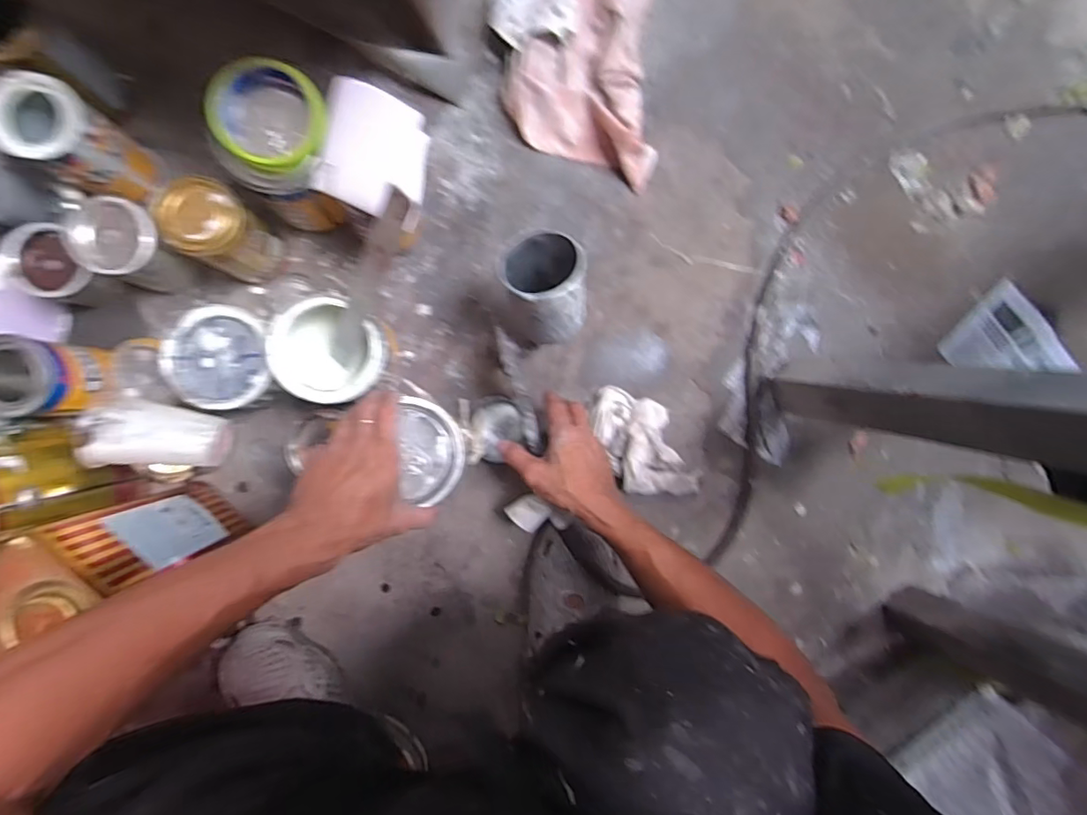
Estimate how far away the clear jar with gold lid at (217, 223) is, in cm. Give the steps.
Edges: (167, 184), (265, 281)
Actual span ≈ 14.4 cm
Apparent span = sqrt((265 - 167)^2 + (281 - 184)^2) = 138 px
Focal length ≈ 520 px
Depth = focal length * actual span / apparent span = 520 * 14.4 / 138 = 54.3 cm
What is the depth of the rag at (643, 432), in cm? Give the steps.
Edges: (612, 385), (664, 494)
Actual span ≈ 14.8 cm
Apparent span = sqrt((664 - 612)^2 + (494 - 385)^2) = 121 px
Depth = focal length * actual span / apparent span = 520 * 14.8 / 121 = 63.6 cm
